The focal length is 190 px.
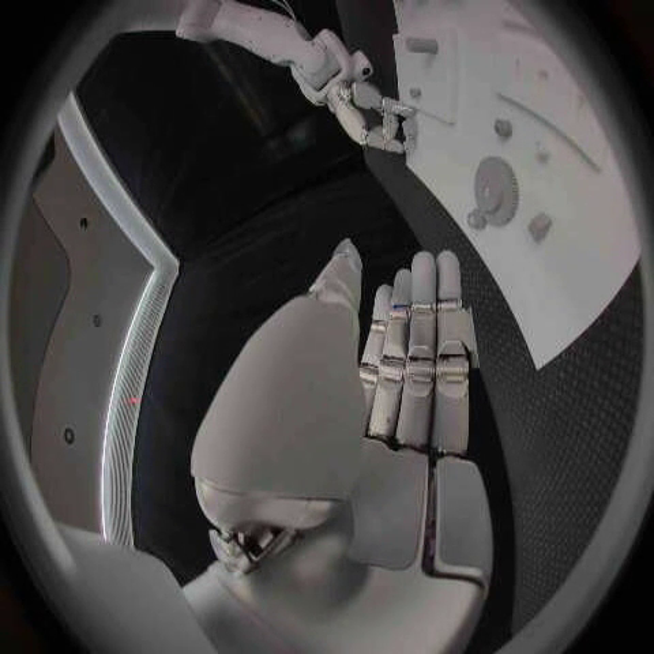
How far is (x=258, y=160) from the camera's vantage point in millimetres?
1062

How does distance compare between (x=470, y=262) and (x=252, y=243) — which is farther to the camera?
(x=252, y=243)

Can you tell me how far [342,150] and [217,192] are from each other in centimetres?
97.5

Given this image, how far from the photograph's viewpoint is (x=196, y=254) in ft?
4.504

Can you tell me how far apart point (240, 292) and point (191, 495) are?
86.0 centimetres

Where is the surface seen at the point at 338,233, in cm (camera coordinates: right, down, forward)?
(4.1, -42.7, 100.4)

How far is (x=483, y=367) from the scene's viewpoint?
0.818 ft

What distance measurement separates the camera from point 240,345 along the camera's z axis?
2.671ft

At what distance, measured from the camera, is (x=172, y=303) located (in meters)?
1.146

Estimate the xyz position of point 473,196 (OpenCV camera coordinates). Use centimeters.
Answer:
(19.2, -14.3, 18.7)

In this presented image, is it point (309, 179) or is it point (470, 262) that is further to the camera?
point (309, 179)

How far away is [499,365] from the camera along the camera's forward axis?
8.06 inches

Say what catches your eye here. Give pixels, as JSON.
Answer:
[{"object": "board", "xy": [572, 273]}]

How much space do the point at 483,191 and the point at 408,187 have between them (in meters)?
0.300

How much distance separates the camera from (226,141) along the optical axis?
886 mm

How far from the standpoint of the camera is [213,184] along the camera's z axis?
1.062 metres

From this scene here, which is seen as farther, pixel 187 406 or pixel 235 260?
pixel 235 260

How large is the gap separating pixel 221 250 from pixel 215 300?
1.509 feet
